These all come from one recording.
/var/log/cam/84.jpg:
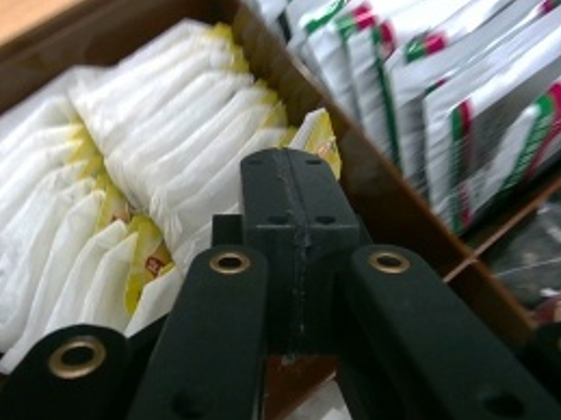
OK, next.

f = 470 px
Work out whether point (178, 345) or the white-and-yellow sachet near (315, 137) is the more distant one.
the white-and-yellow sachet near (315, 137)
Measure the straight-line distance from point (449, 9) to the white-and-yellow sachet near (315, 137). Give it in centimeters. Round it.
6 cm
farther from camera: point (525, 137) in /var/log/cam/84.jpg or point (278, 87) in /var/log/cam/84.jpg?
point (278, 87) in /var/log/cam/84.jpg
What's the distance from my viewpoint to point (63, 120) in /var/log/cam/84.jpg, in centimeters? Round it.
15 cm
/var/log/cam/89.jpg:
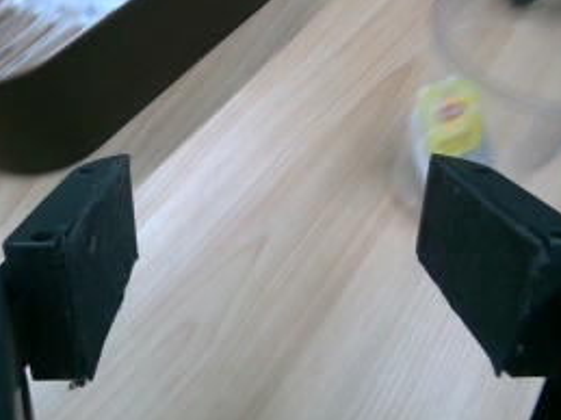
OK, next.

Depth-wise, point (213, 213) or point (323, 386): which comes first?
point (323, 386)
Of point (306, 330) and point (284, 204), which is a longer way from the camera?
point (284, 204)
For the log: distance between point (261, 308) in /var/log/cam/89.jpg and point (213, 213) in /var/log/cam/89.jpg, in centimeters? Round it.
5 cm
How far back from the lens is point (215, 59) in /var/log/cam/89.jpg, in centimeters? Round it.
27 cm
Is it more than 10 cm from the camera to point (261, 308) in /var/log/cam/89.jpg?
yes
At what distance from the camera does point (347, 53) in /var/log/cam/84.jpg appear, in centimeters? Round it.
15 cm
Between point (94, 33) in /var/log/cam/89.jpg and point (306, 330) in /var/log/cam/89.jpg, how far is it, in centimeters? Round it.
15 cm
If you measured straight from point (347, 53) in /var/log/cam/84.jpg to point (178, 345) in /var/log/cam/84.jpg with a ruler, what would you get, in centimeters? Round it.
11 cm
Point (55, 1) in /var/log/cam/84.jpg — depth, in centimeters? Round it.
21 cm
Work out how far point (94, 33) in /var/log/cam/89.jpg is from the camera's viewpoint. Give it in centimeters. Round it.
19 cm
